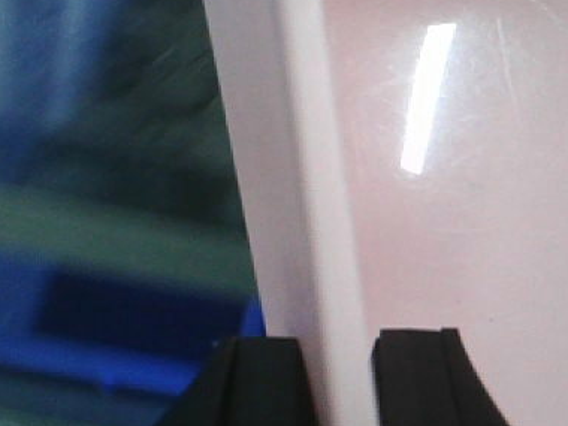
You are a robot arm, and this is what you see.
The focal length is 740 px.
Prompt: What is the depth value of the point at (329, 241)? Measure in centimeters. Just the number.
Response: 9.9

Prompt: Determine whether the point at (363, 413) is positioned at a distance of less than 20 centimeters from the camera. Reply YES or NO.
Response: YES.

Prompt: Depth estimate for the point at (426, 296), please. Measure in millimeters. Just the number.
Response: 201

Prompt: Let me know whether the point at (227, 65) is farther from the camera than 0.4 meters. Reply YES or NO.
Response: NO.

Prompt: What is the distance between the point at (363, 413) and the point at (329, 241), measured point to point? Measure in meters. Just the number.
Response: 0.023

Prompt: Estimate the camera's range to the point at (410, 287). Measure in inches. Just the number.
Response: 7.9

